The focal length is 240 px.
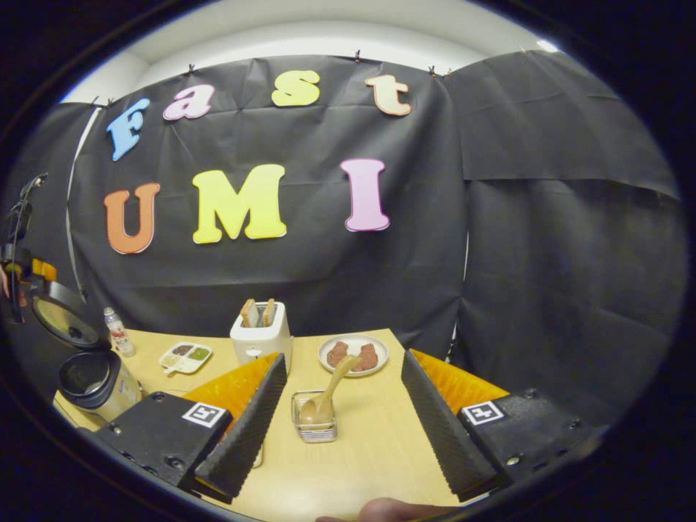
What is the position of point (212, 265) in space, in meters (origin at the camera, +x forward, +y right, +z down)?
(0.731, -0.488, 0.017)

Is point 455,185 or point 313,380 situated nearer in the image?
point 313,380

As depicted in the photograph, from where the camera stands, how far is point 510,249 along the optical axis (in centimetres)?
69.9

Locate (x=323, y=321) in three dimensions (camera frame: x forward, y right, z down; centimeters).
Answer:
(84.4, -9.0, 25.9)

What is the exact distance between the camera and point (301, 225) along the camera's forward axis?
2.603 feet

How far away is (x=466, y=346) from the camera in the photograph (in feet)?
2.877

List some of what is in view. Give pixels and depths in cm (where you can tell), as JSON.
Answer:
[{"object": "small sauce tray", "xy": [186, 357], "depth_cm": 50.9}, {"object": "wire chopstick holder", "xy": [314, 428]}, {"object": "wooden spoon", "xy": [326, 395], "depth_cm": 33.9}, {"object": "light wooden table", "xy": [370, 449]}, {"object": "white toaster", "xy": [261, 333], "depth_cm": 46.9}]

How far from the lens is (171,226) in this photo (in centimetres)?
67.3

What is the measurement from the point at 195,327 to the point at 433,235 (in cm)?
103.6

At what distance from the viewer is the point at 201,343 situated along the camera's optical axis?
615 mm

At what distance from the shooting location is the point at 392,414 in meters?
0.376

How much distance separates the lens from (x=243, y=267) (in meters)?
0.759

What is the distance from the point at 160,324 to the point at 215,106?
1.054m

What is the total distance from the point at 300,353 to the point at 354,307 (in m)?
0.315

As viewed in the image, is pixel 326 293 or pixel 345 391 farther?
pixel 326 293

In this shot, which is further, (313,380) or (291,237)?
(291,237)

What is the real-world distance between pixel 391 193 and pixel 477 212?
1.247 feet

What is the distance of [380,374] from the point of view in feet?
1.699
